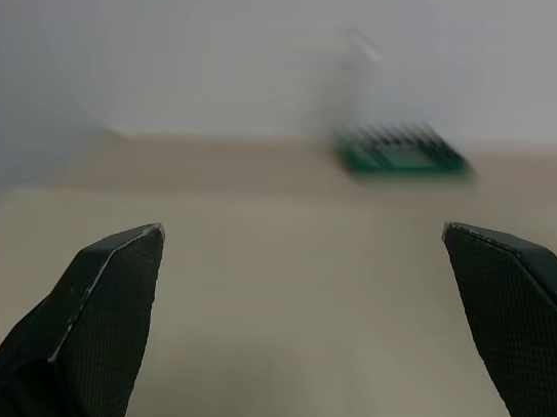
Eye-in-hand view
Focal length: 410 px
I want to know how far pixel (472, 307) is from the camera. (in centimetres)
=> 9.0 cm
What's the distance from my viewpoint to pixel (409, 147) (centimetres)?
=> 60.3 cm
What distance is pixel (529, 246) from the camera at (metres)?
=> 0.078 m
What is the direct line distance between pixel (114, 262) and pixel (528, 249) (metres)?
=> 0.077 m
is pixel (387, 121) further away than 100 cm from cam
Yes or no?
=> No
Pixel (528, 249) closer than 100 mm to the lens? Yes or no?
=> Yes
